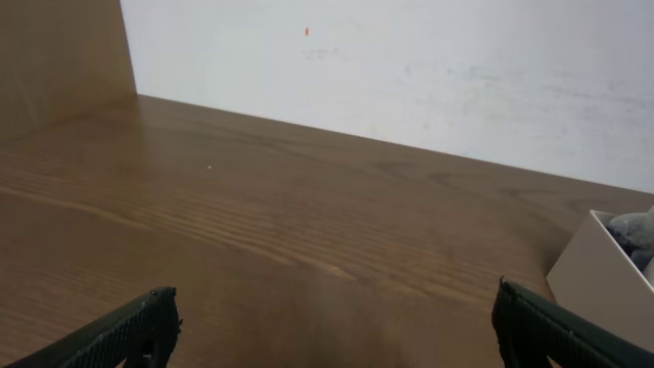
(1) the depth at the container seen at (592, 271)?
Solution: 28.2 cm
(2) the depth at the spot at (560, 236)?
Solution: 42.3 cm
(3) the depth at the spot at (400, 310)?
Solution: 29.8 cm
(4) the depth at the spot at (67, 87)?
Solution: 54.8 cm
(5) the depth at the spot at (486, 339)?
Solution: 28.3 cm
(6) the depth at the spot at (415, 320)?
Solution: 29.1 cm
